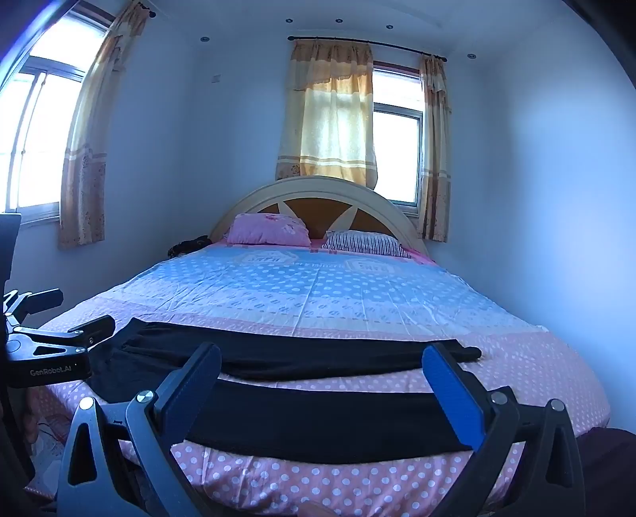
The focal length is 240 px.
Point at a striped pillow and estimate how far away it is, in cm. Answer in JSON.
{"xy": [354, 241], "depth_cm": 176.2}
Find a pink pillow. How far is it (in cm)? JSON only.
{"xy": [250, 228], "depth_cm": 163.0}
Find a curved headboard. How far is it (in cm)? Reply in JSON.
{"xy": [328, 203], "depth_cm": 198.8}
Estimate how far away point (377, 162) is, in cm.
200.7
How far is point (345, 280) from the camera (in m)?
1.010
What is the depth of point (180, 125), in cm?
185.4
